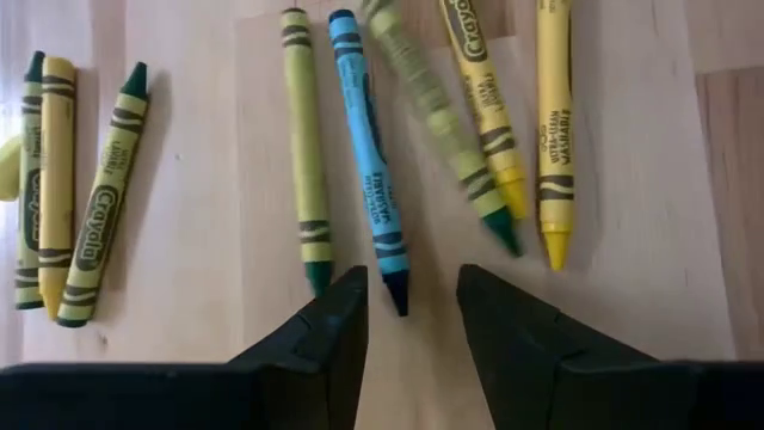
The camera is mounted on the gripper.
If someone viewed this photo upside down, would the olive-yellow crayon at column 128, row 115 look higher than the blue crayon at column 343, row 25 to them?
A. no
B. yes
B
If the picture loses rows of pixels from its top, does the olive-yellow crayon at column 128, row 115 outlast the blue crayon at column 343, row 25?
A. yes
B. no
A
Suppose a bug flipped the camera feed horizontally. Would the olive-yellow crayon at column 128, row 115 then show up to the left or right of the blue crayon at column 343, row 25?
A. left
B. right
B
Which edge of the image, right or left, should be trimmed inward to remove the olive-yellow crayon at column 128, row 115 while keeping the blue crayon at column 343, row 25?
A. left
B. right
A
